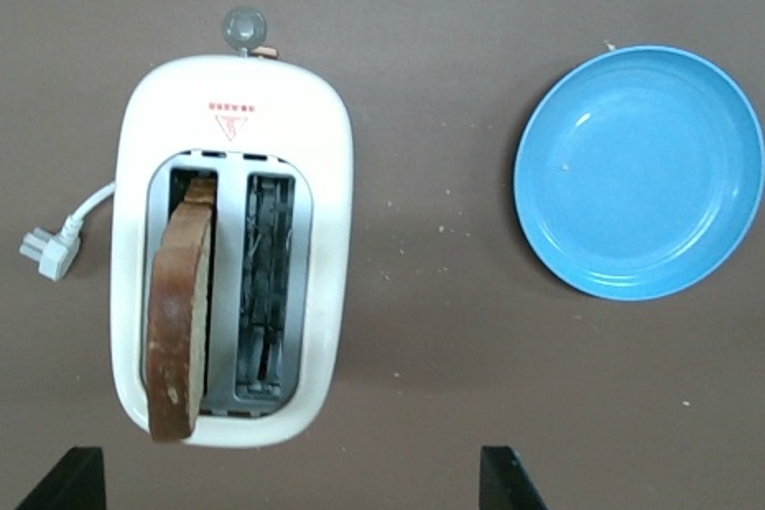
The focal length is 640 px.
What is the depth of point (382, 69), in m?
0.493
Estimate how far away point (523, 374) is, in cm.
53.8
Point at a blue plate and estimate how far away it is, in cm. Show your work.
Location: (642, 163)
Edges: (547, 265), (731, 80)
Size in the image = sqrt((731 - 547)^2 + (265 - 80)^2) = 261 px
Actual size ≈ 19.6 cm
Depth = focal length * actual size / size in the image = 640 * 19.6 / 261 = 48.1 cm
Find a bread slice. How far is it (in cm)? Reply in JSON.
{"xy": [176, 331], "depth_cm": 27.3}
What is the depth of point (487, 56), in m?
0.495
